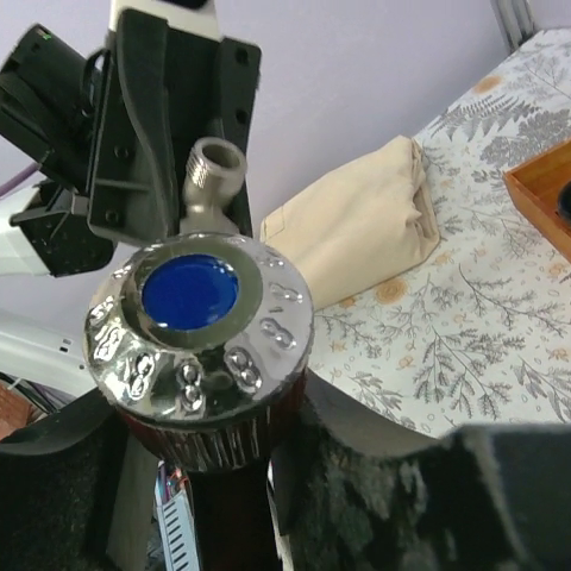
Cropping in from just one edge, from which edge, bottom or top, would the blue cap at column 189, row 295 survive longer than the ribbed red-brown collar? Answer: bottom
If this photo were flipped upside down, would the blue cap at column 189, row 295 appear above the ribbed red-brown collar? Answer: no
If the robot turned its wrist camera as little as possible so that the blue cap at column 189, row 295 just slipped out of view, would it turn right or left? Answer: right
